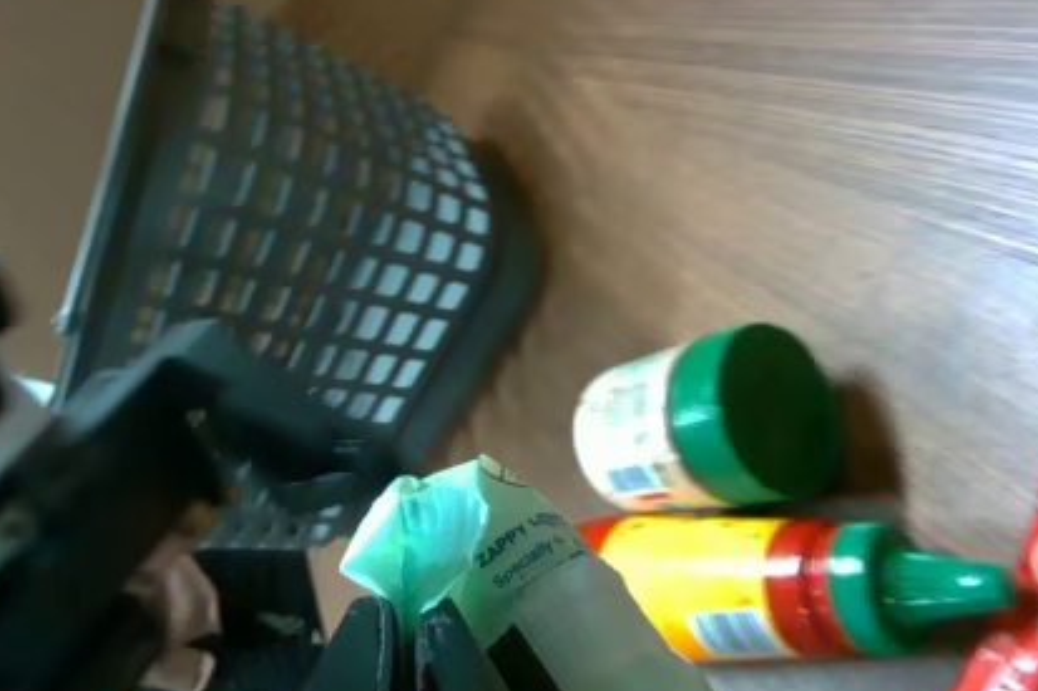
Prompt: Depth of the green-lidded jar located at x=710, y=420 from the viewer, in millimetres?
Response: about 286 millimetres

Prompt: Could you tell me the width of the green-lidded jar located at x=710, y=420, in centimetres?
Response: about 6.2 centimetres

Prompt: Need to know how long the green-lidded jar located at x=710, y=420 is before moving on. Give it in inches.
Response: about 4.0 inches

